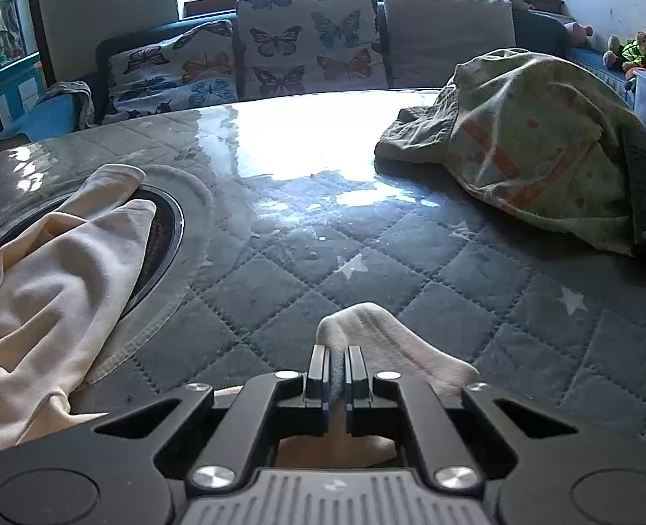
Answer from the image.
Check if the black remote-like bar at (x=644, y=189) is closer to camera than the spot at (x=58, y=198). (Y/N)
Y.
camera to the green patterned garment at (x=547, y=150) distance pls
0.294 m.
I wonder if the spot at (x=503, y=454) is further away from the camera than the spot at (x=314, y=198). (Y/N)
N.
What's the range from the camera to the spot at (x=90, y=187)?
0.371 m.
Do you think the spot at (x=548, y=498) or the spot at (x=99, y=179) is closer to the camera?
The spot at (x=548, y=498).
